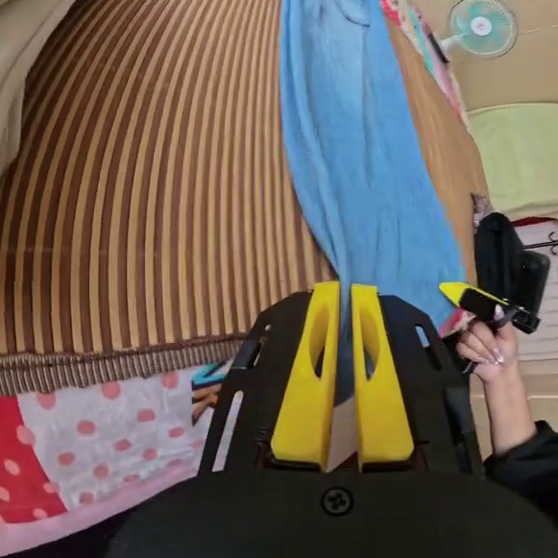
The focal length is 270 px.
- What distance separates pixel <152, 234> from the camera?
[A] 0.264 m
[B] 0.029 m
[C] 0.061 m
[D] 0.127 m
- [D] 0.127 m
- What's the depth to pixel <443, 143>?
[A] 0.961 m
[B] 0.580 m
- [B] 0.580 m
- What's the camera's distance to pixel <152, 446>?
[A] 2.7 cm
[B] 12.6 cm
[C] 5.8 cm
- [B] 12.6 cm
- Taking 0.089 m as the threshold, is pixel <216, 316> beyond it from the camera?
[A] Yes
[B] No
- [A] Yes
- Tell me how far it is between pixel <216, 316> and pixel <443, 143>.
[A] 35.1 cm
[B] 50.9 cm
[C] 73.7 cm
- [C] 73.7 cm
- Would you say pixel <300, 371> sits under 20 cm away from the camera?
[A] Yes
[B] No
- [A] Yes
